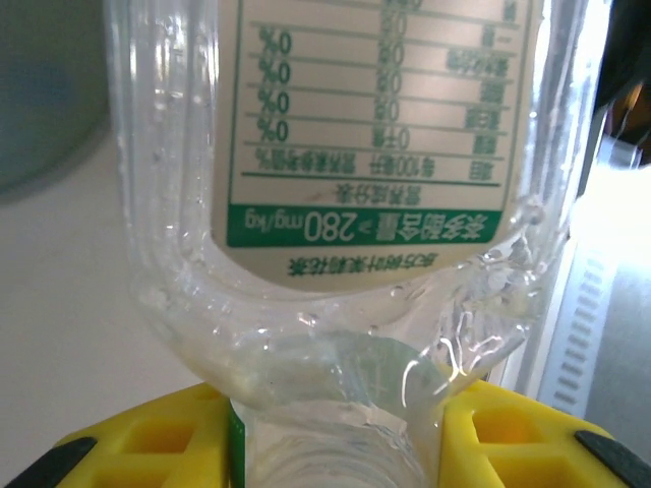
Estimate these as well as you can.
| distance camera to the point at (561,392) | 296 mm |
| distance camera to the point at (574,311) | 309 mm |
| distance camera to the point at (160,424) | 71 mm |
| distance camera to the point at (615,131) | 350 mm |
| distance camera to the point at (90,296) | 254 mm |
